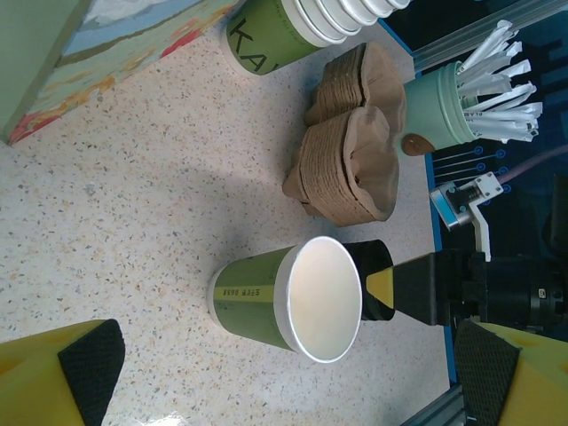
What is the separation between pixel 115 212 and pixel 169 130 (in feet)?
0.287

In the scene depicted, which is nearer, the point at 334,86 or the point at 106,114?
the point at 106,114

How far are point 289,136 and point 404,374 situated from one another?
404 mm

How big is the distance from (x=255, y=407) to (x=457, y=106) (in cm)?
40.8

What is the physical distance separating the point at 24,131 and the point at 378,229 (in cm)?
46.0

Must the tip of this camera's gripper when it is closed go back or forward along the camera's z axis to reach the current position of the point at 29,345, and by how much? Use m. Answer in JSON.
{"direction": "back", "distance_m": 0.020}

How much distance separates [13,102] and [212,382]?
24.4 centimetres

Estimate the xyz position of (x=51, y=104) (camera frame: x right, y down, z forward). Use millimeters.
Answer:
(-129, -60, 189)

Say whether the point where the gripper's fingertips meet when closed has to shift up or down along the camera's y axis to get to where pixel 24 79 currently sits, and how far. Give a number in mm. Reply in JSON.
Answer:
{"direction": "up", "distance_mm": 94}

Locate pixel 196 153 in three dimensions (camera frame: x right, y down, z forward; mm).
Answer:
(-80, -54, 316)

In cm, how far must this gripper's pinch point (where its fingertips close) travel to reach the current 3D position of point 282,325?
13.4

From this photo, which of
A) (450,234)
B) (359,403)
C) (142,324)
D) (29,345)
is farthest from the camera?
(450,234)

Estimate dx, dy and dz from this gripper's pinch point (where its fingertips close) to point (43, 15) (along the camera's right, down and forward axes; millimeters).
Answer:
(-85, -103, 26)

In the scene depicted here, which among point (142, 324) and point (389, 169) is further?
point (389, 169)

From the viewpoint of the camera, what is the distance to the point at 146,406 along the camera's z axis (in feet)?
0.820

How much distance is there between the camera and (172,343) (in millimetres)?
272

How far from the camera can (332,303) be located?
0.929ft

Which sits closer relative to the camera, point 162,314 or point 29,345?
point 29,345

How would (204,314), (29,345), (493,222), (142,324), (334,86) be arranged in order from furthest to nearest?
(493,222) → (334,86) → (204,314) → (142,324) → (29,345)

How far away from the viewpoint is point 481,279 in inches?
10.64

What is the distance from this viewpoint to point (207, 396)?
28.6 centimetres

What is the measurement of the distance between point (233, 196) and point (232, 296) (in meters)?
0.110

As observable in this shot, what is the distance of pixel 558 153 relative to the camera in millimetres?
634

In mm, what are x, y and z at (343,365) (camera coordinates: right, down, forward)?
(73, 188, 423)

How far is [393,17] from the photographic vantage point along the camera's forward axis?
0.713 metres

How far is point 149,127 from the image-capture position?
0.940 feet

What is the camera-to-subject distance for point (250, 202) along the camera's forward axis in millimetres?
355
